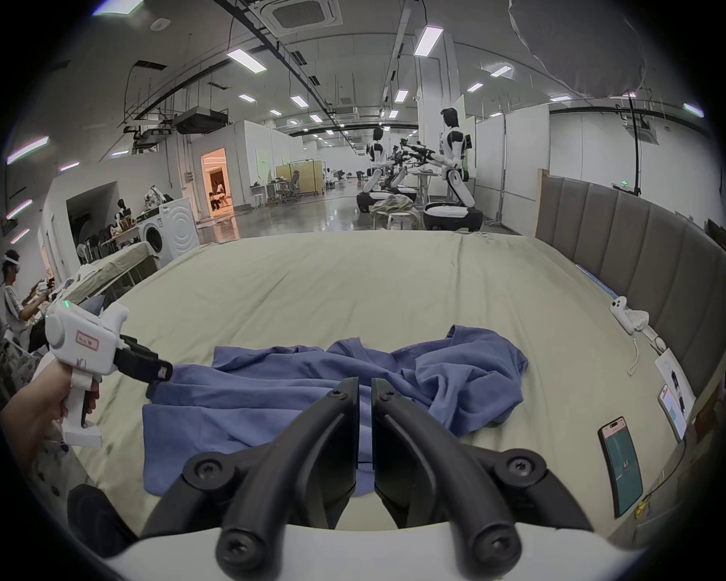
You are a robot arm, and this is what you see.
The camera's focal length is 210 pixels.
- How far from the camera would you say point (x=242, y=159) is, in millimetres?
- ~5389 mm
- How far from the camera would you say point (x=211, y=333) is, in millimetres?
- ~378 mm
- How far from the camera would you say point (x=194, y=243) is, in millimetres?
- ~2257 mm
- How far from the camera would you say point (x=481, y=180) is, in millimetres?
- ~3190 mm
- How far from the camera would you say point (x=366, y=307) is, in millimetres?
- ~444 mm
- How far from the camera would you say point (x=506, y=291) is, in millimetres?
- ~470 mm
